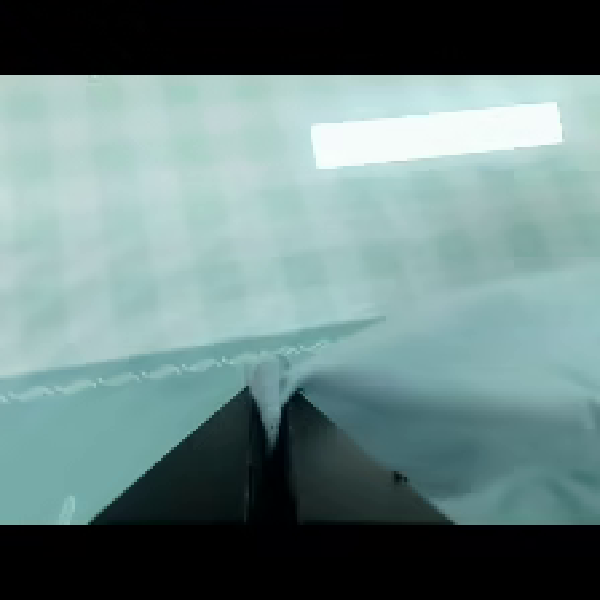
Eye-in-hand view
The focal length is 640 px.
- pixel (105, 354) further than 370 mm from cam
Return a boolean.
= True
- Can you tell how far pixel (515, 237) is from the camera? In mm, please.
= 638
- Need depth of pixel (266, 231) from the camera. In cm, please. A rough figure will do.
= 61
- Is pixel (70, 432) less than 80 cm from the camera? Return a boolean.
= True
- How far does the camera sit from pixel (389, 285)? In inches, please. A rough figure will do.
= 23
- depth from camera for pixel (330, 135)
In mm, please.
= 670
